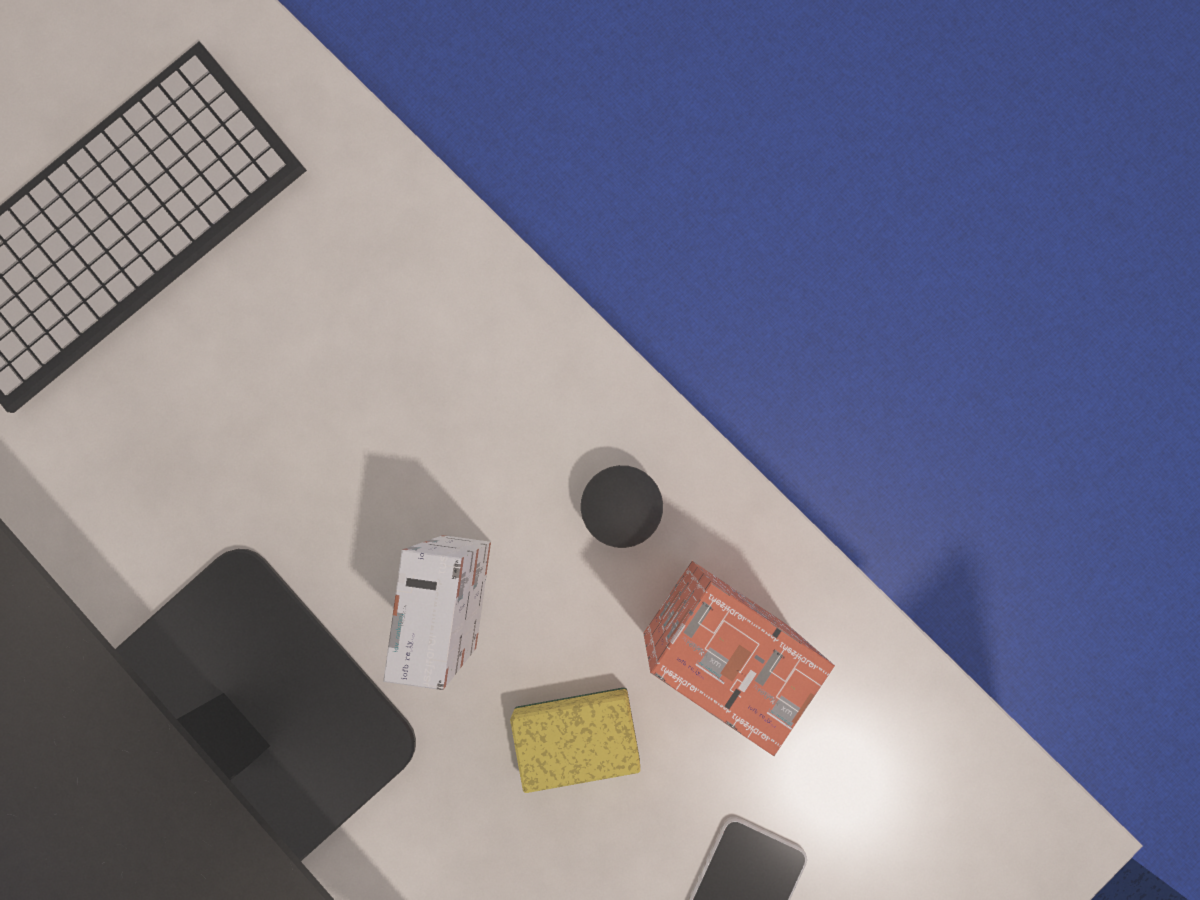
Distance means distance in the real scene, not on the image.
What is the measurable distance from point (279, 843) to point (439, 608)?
20.0cm

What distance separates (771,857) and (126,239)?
693 millimetres

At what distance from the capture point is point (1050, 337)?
152.2 centimetres

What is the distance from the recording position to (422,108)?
5.059 ft

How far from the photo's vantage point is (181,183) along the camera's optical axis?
843 millimetres

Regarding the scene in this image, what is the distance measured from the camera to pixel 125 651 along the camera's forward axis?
2.763 ft

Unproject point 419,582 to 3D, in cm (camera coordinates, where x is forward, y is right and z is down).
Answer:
(68.5, -11.4, 8.4)

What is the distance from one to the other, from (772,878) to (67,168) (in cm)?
77.7

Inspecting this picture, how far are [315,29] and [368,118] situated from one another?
2.618 ft

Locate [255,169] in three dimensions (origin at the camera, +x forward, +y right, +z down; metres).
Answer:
(0.842, -0.268, -0.218)

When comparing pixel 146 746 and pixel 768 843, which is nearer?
pixel 146 746

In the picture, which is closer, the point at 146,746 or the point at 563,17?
the point at 146,746

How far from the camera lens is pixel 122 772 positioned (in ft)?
2.07

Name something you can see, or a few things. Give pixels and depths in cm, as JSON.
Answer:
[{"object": "keyboard", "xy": [128, 216], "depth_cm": 84.3}, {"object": "sponge", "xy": [575, 740], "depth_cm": 81.0}]

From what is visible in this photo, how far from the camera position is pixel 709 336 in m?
1.53

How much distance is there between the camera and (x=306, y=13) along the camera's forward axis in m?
1.55

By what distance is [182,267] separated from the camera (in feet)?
2.78
